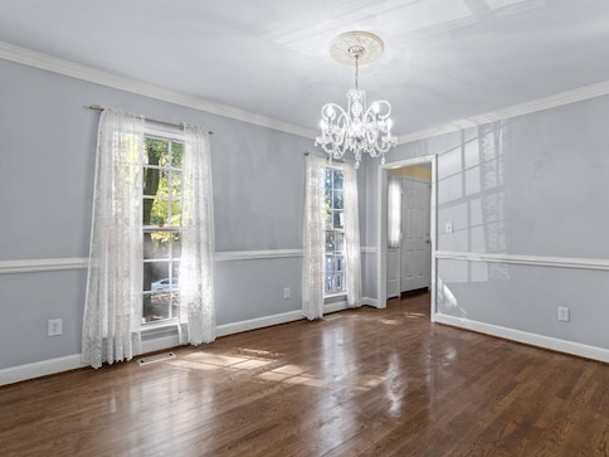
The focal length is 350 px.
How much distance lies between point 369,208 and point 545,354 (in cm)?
310

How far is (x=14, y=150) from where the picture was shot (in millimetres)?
3033

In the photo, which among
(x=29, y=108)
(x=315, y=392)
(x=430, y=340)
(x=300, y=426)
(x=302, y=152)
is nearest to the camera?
(x=300, y=426)

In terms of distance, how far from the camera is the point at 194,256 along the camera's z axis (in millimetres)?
3801

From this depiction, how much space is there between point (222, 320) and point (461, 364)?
101 inches

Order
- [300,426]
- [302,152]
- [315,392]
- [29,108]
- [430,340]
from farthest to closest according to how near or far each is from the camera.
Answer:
[302,152] → [430,340] → [29,108] → [315,392] → [300,426]

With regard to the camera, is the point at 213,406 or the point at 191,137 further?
the point at 191,137

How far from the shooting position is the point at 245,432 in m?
2.13

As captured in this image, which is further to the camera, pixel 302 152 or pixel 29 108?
pixel 302 152

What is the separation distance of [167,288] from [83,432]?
5.66ft

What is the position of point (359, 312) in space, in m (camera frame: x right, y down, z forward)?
(0.82, 1.25, 5.14)

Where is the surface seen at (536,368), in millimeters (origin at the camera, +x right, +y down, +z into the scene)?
(2056, 1238, 2901)

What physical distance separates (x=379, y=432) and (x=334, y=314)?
3.05 meters

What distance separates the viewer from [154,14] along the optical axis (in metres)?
2.46

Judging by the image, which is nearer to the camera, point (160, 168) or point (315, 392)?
point (315, 392)

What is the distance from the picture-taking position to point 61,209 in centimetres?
321

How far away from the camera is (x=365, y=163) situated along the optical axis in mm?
5574

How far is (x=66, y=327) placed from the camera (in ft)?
10.5

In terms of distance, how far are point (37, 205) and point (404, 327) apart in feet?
12.7

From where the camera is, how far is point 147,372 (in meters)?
3.14

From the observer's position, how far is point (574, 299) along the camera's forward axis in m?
3.21

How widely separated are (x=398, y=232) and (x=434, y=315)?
2263mm

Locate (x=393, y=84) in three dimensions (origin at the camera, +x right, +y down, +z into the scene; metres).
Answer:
(0.84, -1.34, 3.27)
